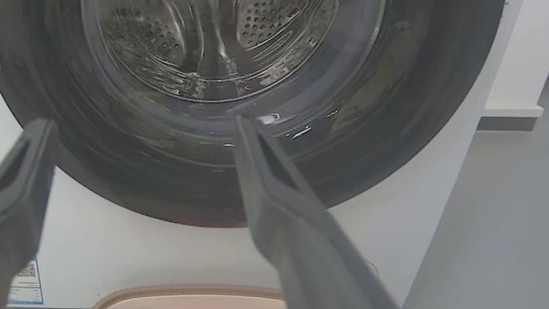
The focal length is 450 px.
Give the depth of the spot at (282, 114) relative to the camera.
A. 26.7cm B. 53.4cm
B
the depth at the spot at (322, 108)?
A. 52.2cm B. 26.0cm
A
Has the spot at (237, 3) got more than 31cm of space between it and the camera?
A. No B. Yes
B
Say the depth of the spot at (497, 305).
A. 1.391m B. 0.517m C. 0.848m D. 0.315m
C
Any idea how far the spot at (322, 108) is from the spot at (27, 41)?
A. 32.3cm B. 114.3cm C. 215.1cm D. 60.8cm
A
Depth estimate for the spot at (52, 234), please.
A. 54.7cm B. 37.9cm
A
